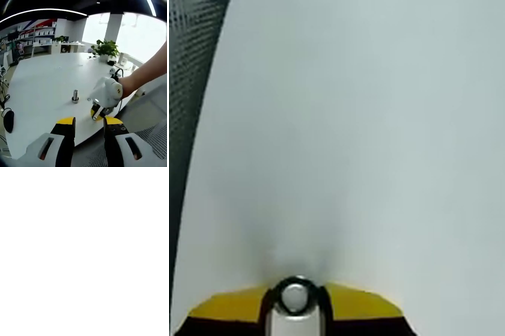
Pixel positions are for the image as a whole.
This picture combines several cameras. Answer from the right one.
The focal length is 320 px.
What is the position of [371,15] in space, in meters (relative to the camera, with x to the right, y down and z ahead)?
(0.021, -0.080, 0.157)

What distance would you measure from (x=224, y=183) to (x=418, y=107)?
96mm

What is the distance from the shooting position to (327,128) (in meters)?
0.141

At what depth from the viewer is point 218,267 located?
0.406ft

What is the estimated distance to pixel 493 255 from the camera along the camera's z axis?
0.458 ft

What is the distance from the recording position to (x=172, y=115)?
142 millimetres

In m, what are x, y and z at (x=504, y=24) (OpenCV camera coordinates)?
(0.111, -0.087, 0.169)

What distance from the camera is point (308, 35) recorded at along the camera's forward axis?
15.0 cm

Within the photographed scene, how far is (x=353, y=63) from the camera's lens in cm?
14.9

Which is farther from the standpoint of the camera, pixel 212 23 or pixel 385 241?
pixel 212 23

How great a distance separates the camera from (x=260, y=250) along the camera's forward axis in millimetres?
128

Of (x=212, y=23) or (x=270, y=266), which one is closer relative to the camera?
(x=270, y=266)

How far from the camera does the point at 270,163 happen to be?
0.135 metres

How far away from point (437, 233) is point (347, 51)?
96mm

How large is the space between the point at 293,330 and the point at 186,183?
8.2 cm

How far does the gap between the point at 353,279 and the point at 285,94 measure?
3.45 inches
